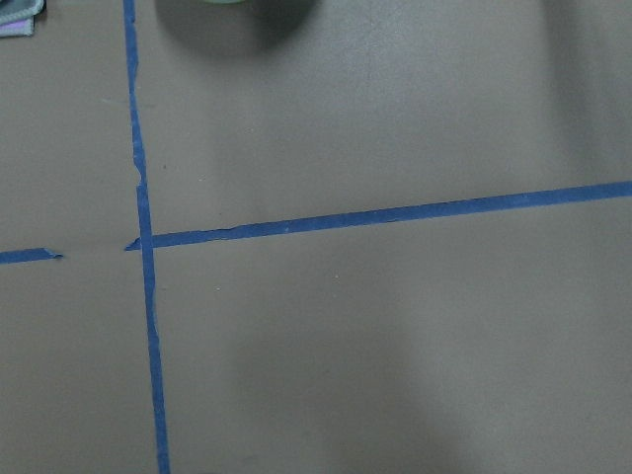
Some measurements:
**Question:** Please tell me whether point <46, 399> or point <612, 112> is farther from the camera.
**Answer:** Point <46, 399>.

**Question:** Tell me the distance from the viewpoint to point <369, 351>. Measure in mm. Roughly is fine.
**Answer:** 328 millimeters.

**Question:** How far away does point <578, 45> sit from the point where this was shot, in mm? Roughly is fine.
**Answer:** 309 millimeters.

